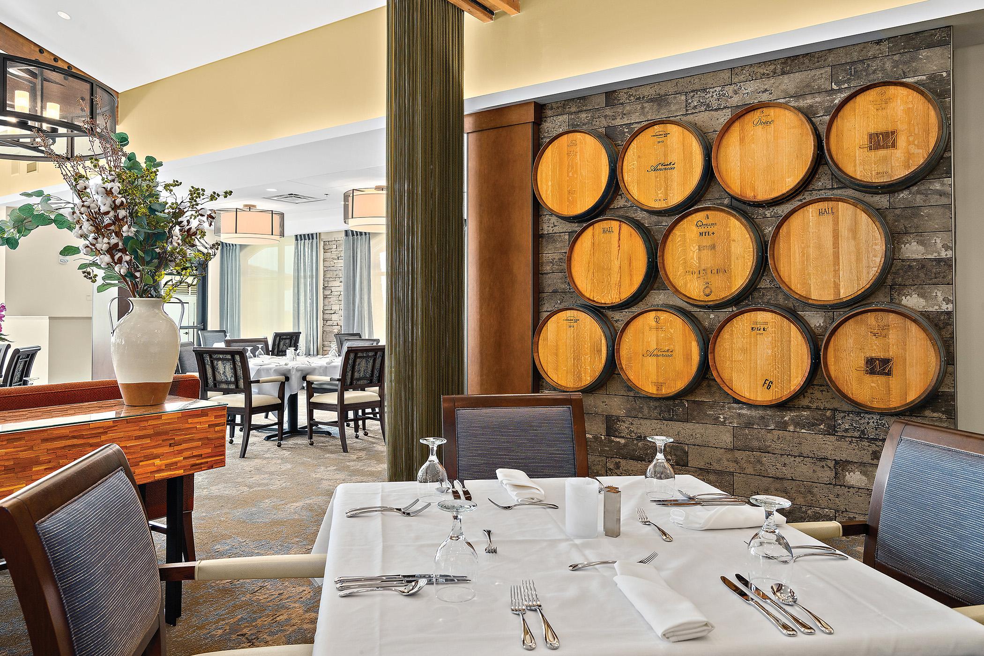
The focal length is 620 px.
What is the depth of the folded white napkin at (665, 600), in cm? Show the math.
Edge pixels: (617, 561), (695, 638)
Physical size parallel to the image plane ≈ 17.3 cm
Size in pixels = sqrt((695 - 617)^2 + (638 - 561)^2) = 110 px
Distance = focal length * physical size / size in pixels = 620 * 17.3 / 110 = 97.5 cm
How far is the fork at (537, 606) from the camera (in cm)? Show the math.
Edge pixels: (523, 580), (553, 649)
Physical size parallel to the image plane ≈ 12.3 cm
Size in pixels = sqrt((553 - 523)^2 + (649 - 580)^2) = 75 px
Distance = focal length * physical size / size in pixels = 620 * 12.3 / 75 = 101.7 cm
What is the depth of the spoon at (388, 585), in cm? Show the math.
Edge pixels: (338, 591), (424, 586)
Physical size parallel to the image plane ≈ 14.8 cm
Size in pixels = sqrt((424 - 338)^2 + (591 - 586)^2) = 86 px
Distance = focal length * physical size / size in pixels = 620 * 14.8 / 86 = 106.7 cm
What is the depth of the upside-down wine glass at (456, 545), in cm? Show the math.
Edge pixels: (456, 499), (456, 602)
Physical size parallel to the image plane ≈ 18.1 cm
Size in pixels = 602 - 499 = 103 px
Distance = focal length * physical size / size in pixels = 620 * 18.1 / 103 = 109.0 cm
